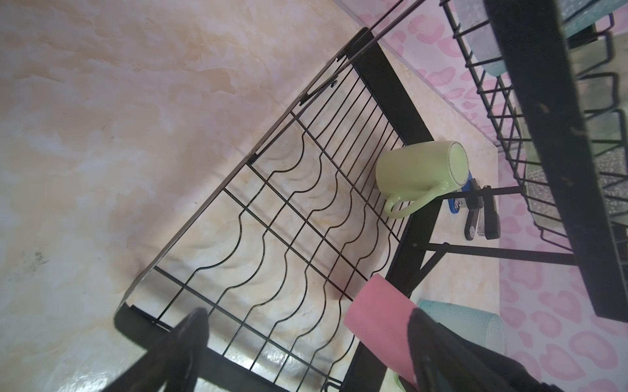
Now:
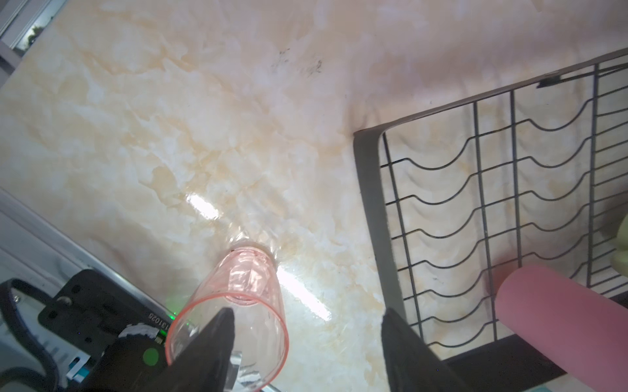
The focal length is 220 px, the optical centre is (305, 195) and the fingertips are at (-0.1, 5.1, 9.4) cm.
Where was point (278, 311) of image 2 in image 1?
out of view
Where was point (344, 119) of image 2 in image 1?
[114, 278]
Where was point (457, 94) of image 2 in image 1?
[215, 181]
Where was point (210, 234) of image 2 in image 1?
out of view
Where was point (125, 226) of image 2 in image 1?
out of view
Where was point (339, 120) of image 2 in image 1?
[108, 282]
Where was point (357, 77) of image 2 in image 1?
[100, 235]
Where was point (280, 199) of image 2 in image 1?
out of view
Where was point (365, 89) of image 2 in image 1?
[117, 238]
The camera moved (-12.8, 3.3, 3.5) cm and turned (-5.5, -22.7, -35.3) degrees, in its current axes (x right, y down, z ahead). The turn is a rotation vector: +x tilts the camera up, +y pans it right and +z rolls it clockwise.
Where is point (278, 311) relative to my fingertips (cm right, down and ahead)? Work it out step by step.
In image 1: out of view, so can't triangulate
Depth by eye ≈ 15.6 cm
Right of the camera ≈ -1.9 cm
Down from the camera ≈ 7.7 cm
From the fingertips = (right, down, depth) - fingertips = (-1.9, 7.7, 15.6) - (-0.1, 5.1, 9.4) = (-1.8, 2.6, 6.2) cm
Would the fingertips close on that exact spot? no
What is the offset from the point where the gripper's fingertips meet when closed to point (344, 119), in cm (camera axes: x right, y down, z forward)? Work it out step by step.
In image 1: (114, 278)
Lens distortion: small
Corrected for the turn = (114, 278) rotated by (5.5, 22.7, 35.3) degrees = (226, 166)
Parallax in x = 226 - 344 = -118 px
Pixels from centre = 226 - 305 = -79 px
Depth = (focal length * move right - pixels from centre * move ahead) / parallax = (220 * (-12.8) - (-79) * 3.5) / (-118) = (-2816 - (-276.5)) / (-118) = -2539.5 / (-118) = 21.5 cm
Right of the camera ≈ 3.8 cm
Down from the camera ≈ -7.0 cm
From the fingertips = (right, down, depth) - fingertips = (3.8, -7.0, 21.5) - (-0.1, 5.1, 9.4) = (3.9, -12.1, 12.1) cm
Would the fingertips close on that exact spot? no
